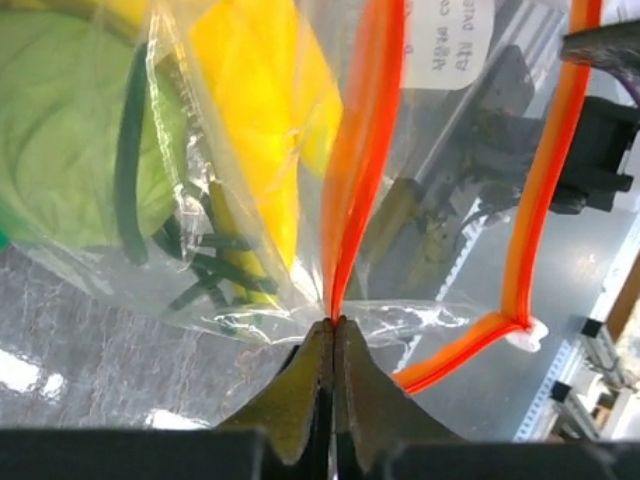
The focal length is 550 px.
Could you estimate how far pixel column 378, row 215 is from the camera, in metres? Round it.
0.45m.
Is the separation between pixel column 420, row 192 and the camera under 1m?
Yes.
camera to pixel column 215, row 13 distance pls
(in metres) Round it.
0.21m.
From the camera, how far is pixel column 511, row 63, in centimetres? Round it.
49cm.
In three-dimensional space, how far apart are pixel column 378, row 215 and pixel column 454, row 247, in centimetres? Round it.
13cm.
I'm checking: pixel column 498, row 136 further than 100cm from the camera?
No.
